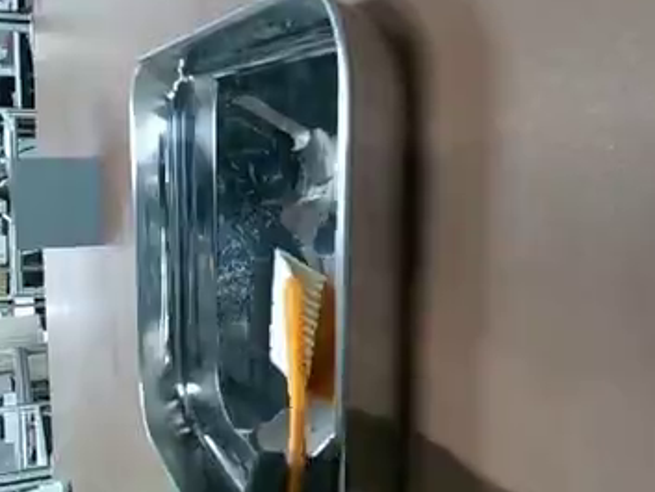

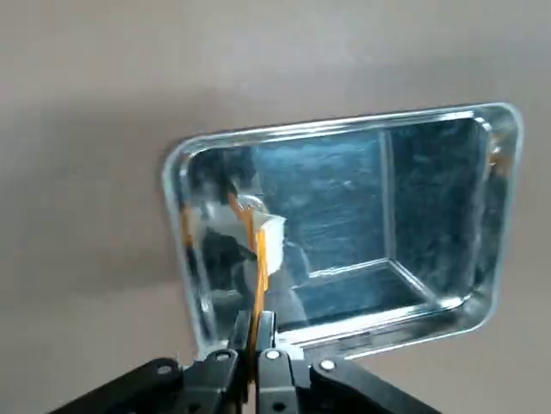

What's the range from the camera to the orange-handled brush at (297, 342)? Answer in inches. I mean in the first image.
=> around 8.3 inches
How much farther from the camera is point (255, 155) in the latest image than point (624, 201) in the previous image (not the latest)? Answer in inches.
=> 4.9 inches
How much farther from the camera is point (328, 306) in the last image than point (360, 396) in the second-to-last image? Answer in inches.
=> 4.9 inches
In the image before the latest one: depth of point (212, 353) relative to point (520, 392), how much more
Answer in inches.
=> around 8.5 inches
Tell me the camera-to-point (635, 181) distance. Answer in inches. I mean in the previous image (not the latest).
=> around 4.5 inches
